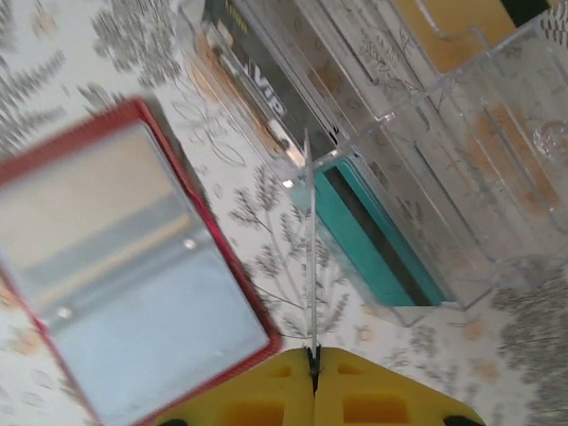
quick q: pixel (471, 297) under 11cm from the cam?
no
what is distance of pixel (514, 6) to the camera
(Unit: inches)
5.5in
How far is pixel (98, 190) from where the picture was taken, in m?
0.211m
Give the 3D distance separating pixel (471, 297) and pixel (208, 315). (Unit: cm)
16.2cm
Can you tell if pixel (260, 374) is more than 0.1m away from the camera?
no
